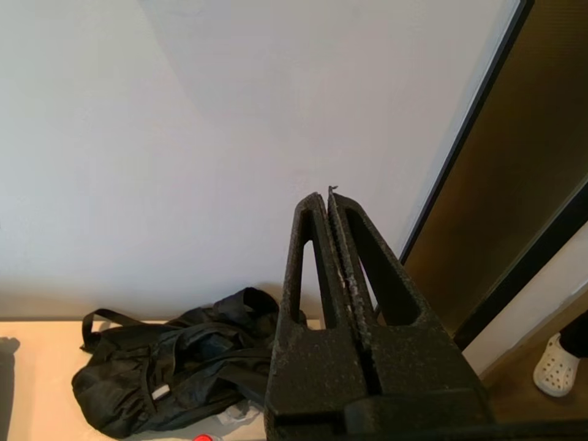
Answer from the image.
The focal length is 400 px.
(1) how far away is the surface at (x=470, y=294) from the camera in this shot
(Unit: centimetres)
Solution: approx. 103.2cm
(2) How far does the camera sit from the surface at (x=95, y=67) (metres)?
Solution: approx. 0.469m
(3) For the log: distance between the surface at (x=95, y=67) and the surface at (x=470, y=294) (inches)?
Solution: approx. 38.1in
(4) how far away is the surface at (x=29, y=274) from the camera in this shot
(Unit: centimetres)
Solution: approx. 77.4cm
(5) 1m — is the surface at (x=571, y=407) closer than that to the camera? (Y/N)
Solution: N
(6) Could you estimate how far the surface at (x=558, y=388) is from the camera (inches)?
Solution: approx. 72.6in
